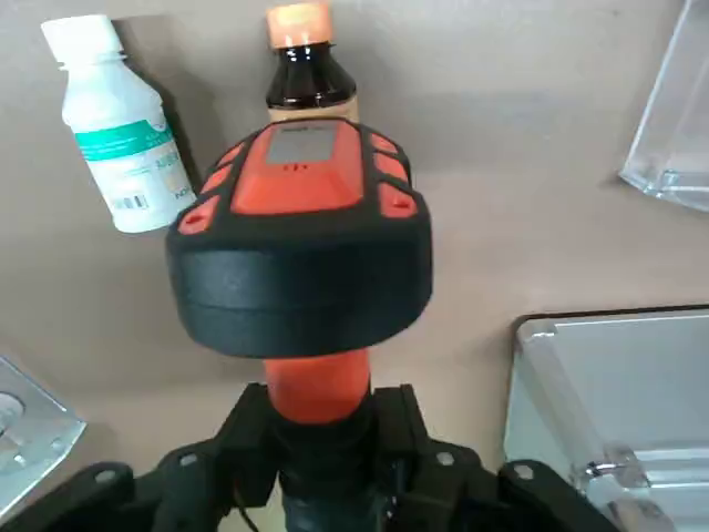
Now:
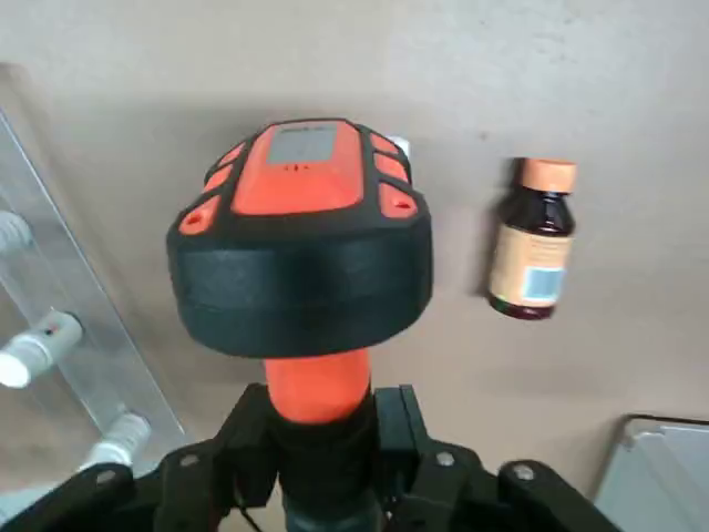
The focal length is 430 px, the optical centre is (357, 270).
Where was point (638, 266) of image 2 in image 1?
[481, 132]
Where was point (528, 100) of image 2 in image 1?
out of view
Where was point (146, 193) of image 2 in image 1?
out of view
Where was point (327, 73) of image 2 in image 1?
out of view
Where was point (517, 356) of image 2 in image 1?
hidden
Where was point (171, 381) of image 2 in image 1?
[19, 355]
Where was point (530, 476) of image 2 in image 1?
on the gripper
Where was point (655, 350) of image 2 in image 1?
[533, 236]
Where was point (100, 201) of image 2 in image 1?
out of view
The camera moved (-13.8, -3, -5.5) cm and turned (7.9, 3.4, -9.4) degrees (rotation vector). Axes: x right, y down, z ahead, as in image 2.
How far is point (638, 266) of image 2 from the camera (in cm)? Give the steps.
Same point in image 1: (481, 132)
Lens distortion: small
With the camera's turn undone = (481, 132) rotated by (-7.9, -3.4, 9.4) degrees = (466, 215)
Parallax in x = 466 − 638 = -172 px
Pixels from centre = 466 − 357 = 109 px
Depth = (focal length × move right − pixels from centre × move ahead) / parallax = (430 × (-13.8) − 109 × (-5.5)) / (-172) = (-5934 − (-599.5)) / (-172) = -5334.5 / (-172) = 31.0 cm
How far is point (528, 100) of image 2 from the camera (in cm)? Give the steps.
Same point in image 1: out of view, so can't triangulate
Estimated depth ≈ 26.3 cm
